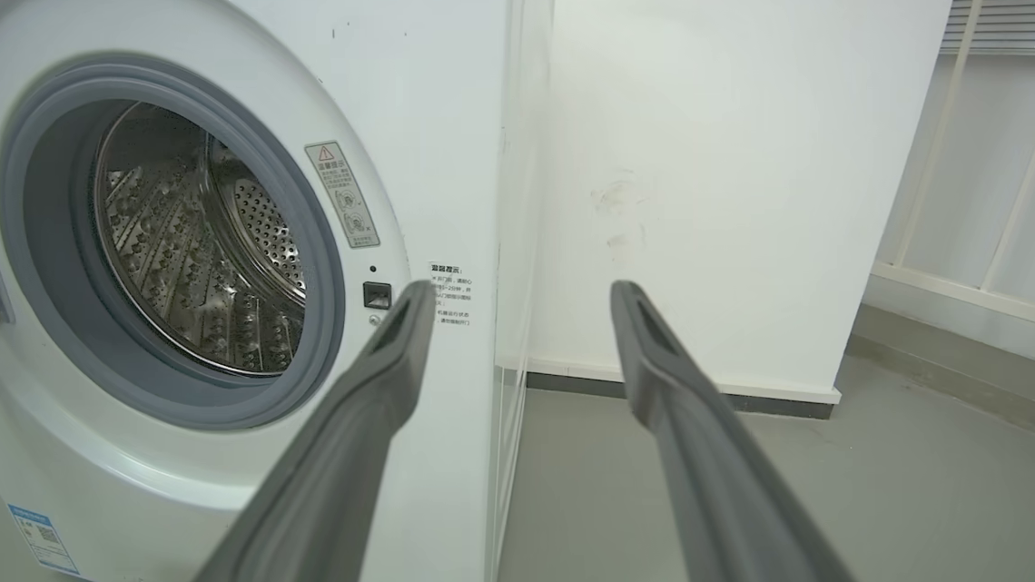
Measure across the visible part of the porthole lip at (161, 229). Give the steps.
Real size ~ 34.0 cm
Opposite edges: (67, 65), (271, 420)
Size in pixels = sqrt((271 - 67)**2 + (420 - 65)**2) = 409 px
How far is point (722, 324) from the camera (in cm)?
98.9
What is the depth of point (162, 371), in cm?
48.1
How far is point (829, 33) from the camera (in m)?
0.784
